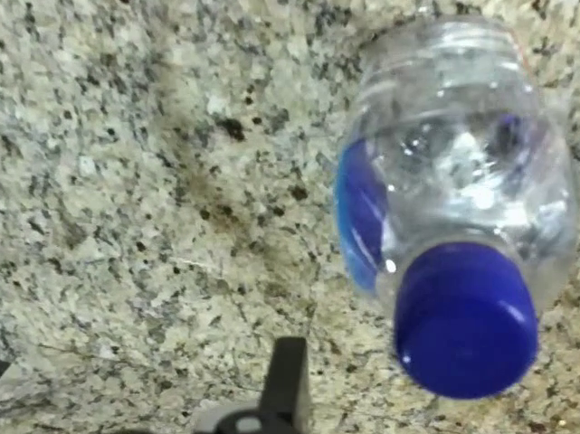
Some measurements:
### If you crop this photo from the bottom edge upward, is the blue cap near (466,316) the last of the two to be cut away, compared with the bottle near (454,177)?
no

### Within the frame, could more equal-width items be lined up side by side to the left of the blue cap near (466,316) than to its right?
yes

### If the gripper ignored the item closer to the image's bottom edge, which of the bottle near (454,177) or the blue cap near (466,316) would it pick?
the bottle

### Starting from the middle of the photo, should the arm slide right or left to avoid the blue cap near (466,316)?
left

